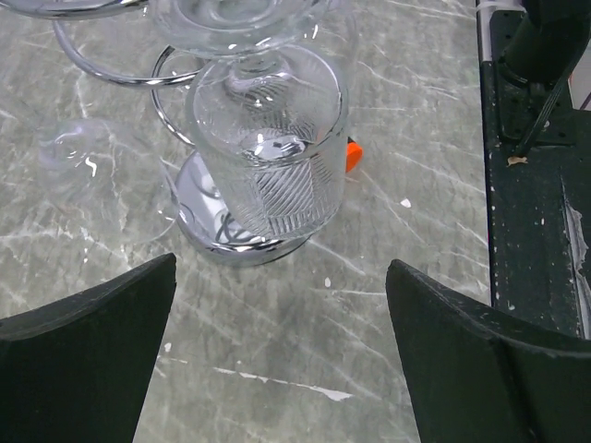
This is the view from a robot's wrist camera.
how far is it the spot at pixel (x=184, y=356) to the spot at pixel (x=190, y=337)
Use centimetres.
~1.6 cm
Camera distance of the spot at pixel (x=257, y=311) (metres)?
~0.303 m
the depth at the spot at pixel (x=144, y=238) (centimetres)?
~34.3 cm
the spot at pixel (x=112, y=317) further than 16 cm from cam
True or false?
false
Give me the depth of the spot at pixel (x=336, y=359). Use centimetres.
~28.1 cm
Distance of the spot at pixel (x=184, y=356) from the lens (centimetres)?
~29.1 cm
